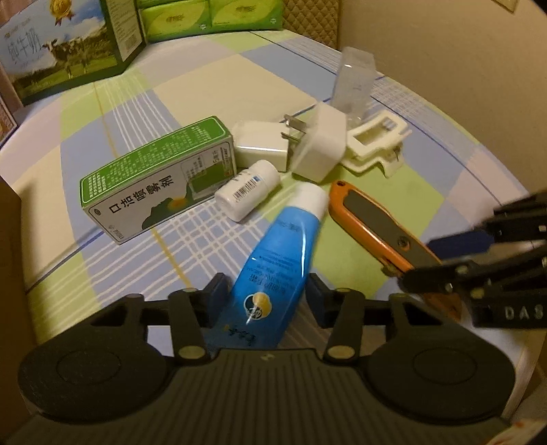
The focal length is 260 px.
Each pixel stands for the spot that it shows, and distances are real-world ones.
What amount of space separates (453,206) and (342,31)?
2.801ft

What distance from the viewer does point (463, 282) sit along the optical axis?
0.105 metres

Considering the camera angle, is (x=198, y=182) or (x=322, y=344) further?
(x=198, y=182)

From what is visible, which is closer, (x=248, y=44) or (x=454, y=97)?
(x=248, y=44)

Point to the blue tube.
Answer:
(274,270)

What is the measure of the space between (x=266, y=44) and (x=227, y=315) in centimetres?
41.1

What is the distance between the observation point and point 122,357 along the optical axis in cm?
5.2

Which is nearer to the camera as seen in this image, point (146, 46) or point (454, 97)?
point (146, 46)

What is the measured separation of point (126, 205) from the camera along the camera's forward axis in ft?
0.512

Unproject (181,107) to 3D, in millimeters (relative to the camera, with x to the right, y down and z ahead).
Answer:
(-98, -126, 264)

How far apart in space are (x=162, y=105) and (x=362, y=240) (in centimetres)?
26.2

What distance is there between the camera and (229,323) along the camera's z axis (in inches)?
5.33

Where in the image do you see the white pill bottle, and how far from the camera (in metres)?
(246, 190), 0.177 metres

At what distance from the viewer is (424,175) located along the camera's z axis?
22.0 cm

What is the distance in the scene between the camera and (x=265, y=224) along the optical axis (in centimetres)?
19.1

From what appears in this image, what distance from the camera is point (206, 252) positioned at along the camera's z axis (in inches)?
7.03

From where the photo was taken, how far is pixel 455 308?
5.56 inches

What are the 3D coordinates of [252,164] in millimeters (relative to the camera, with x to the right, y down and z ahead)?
(-12, -44, 211)

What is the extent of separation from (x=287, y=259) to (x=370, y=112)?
0.718ft
